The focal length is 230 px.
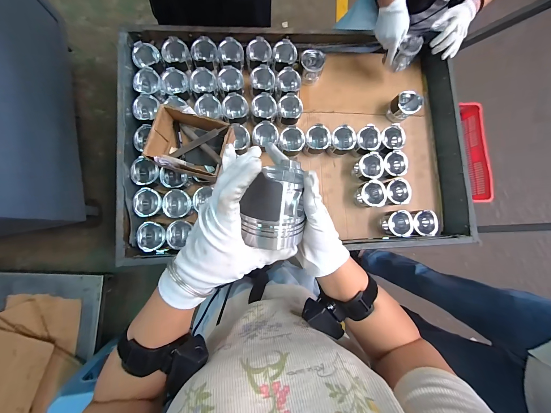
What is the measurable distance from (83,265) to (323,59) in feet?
4.425

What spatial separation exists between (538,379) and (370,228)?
492 millimetres

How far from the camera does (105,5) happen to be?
1484 mm

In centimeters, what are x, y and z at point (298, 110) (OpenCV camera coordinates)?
(7.6, -31.8, 77.6)

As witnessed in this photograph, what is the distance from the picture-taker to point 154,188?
2.384 feet

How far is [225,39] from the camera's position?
0.743m

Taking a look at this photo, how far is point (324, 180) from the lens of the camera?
845mm

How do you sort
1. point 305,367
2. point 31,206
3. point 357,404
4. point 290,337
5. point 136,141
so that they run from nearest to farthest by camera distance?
point 357,404 → point 305,367 → point 290,337 → point 136,141 → point 31,206

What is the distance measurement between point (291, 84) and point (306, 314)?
2.452 ft

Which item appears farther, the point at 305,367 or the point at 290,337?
the point at 290,337

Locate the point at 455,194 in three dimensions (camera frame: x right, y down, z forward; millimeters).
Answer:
(627, -42, 816)

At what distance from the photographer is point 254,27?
758 millimetres

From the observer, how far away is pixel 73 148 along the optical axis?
1115 millimetres

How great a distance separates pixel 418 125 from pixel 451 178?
9.09 inches

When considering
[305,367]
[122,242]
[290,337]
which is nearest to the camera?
[305,367]

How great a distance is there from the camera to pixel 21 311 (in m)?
1.037

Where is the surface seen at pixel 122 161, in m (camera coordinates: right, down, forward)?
(-0.440, -0.129, 0.674)

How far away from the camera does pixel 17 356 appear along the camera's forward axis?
0.968 m

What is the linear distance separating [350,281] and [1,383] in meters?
1.464

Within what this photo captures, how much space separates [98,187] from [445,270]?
252.5 cm

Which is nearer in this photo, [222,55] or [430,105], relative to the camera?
[222,55]

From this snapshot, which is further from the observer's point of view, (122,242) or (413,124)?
(413,124)

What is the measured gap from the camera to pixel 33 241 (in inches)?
57.10
